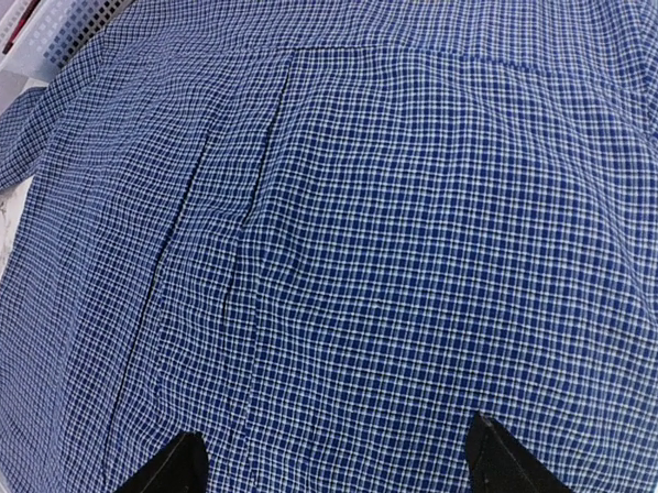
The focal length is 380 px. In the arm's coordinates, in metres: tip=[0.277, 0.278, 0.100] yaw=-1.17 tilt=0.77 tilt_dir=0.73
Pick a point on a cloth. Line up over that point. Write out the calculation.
Cloth: pixel (325, 230)
Spot straight below the gripper: (381, 412)
Gap right in the picture ≈ -0.027 m
Gap up in the picture ≈ 0.096 m
Picture right, in the arm's axes = (cos(yaw), sin(yaw)) = (cos(-1.17), sin(-1.17)) = (0.390, -0.921)
Picture up, in the arm's axes = (-sin(yaw), cos(yaw)) = (0.921, 0.390)
Move = gap right · picture right + gap up · picture up = -0.027 · (0.390, -0.921) + 0.096 · (0.921, 0.390) = (0.078, 0.062) m
New position = tip + move = (0.277, 0.278) + (0.078, 0.062) = (0.355, 0.340) m
Distance to move = √(0.078² + 0.062²) = 0.100 m
Lined up before the move (within 0.02 m)? 0.100 ≥ 0.02, so no
